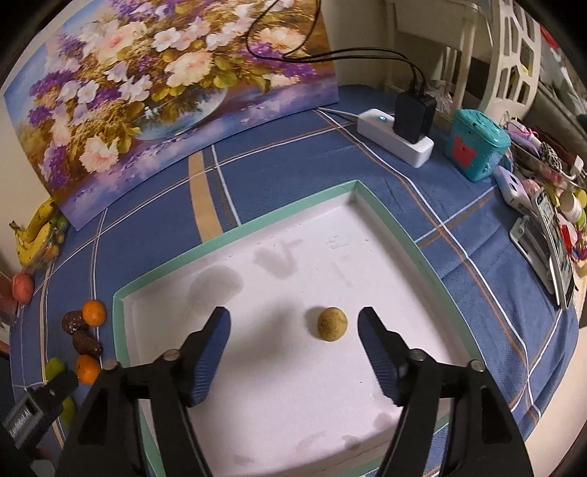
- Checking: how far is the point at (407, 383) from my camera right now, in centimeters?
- 6.1 cm
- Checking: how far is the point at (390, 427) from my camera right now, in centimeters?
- 12.5 cm
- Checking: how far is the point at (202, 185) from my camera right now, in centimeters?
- 27.1 cm
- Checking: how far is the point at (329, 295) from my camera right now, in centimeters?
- 18.7 cm
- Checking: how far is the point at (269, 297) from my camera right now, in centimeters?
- 19.3 cm
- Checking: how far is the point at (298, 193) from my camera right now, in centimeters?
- 24.3 cm
